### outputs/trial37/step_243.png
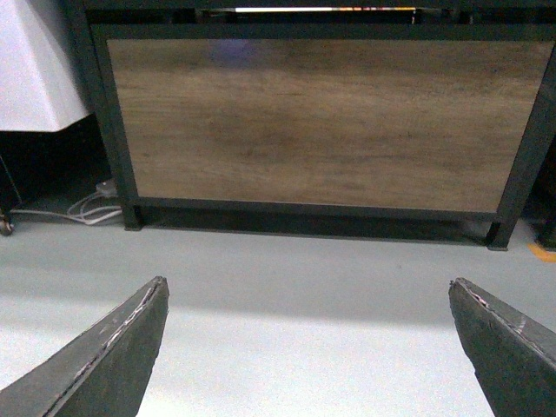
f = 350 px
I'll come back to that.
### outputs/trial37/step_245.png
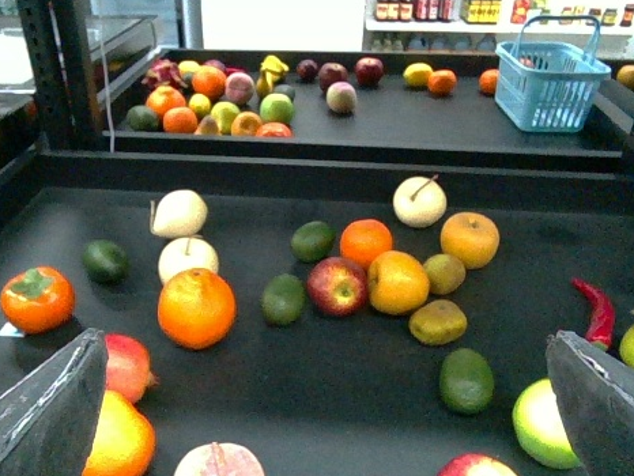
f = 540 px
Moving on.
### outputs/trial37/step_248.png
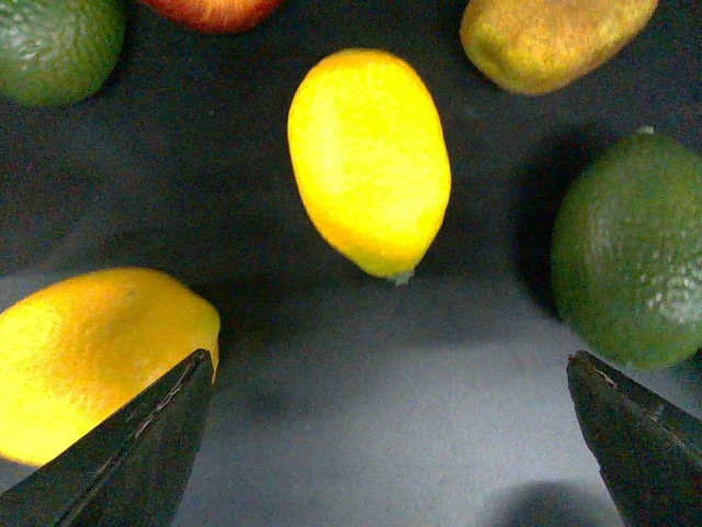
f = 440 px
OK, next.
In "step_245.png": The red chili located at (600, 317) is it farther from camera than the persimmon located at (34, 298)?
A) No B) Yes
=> B)
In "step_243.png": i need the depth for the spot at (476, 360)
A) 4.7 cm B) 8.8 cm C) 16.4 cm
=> B)
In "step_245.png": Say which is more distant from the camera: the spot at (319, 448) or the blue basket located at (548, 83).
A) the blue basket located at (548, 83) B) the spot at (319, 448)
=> A)
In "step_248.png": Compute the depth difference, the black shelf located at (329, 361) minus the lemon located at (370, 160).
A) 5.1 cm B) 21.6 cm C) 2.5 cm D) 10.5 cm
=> A)
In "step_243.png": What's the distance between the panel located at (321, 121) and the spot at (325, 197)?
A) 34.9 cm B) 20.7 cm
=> B)
